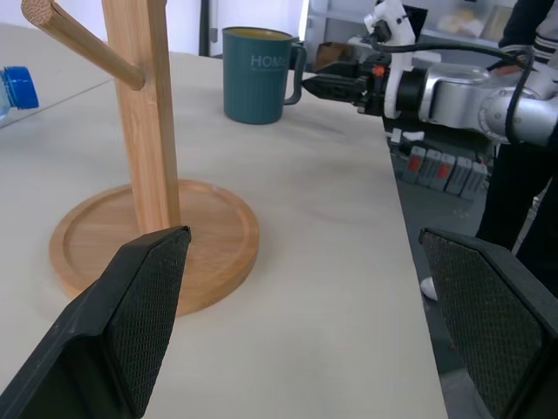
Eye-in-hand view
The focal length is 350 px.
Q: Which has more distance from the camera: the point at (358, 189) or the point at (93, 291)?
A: The point at (358, 189) lies farther out.
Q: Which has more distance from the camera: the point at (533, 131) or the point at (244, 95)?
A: The point at (244, 95) lies farther out.
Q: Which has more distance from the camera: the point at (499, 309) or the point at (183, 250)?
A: The point at (183, 250) lies farther out.
